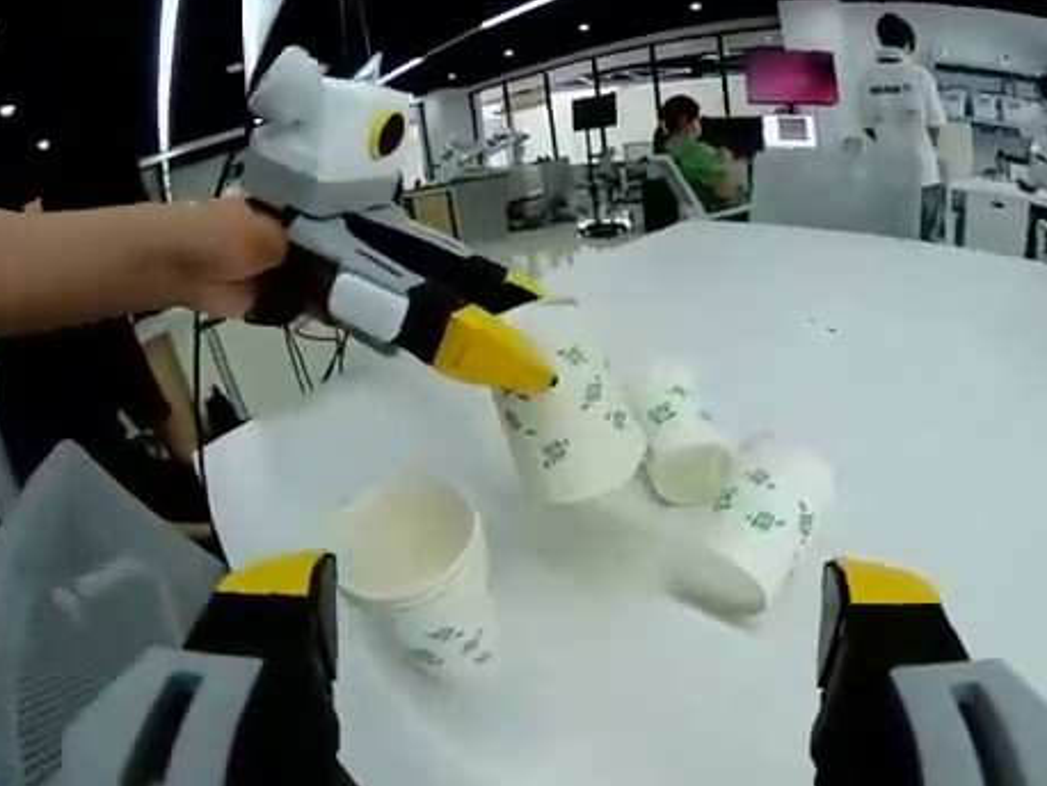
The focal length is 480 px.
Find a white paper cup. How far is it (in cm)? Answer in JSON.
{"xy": [577, 439], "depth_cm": 21.4}
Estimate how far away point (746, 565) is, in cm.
20.0
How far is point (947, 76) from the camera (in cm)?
301.0
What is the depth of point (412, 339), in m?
0.186
